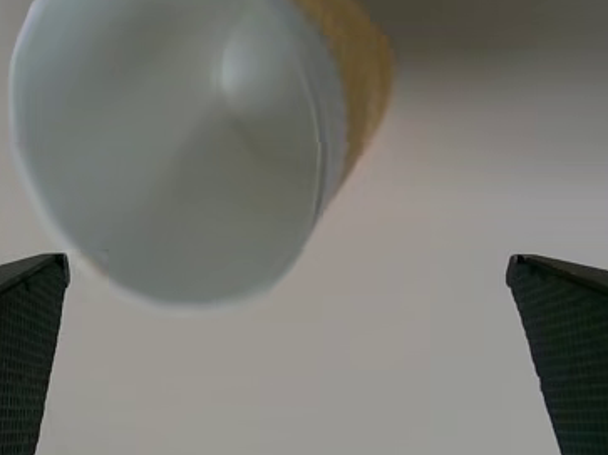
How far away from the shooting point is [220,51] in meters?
0.193

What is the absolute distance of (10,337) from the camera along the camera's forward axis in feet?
0.248

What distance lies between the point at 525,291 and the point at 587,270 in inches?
0.49

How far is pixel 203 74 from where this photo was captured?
193 millimetres

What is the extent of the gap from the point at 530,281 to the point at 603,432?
2.6cm

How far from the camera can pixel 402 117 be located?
20.1 cm

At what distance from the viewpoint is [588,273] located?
0.315ft

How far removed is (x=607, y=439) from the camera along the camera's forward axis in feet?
0.279

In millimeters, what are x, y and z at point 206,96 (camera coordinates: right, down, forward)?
(-29, -40, 197)

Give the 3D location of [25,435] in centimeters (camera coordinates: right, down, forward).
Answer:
(-3.6, 2.7, 8.1)

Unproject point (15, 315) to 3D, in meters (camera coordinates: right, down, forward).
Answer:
(-0.035, 0.011, 0.077)

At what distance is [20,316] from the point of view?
80mm

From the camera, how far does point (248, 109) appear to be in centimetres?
20.1

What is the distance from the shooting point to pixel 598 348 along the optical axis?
3.43 inches

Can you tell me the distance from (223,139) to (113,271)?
67mm
